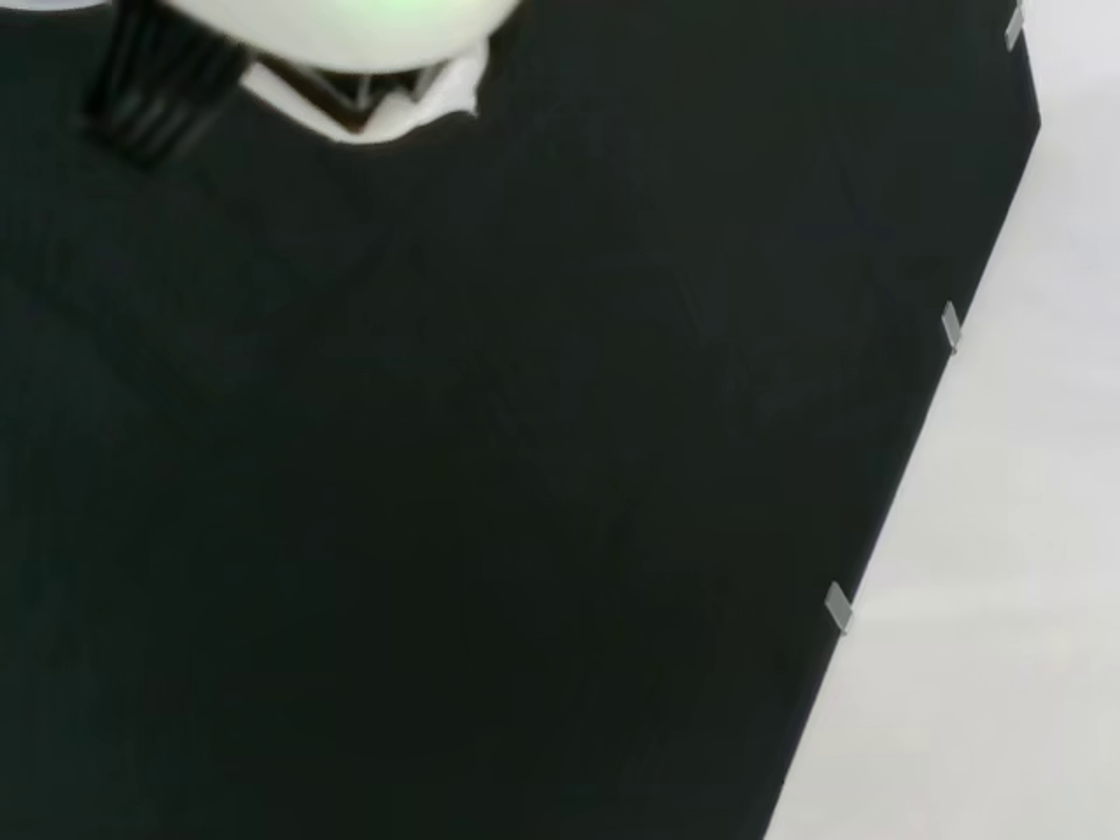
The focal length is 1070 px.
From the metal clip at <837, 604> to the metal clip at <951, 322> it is 28.2 cm.
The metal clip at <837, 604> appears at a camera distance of 78.0 cm.
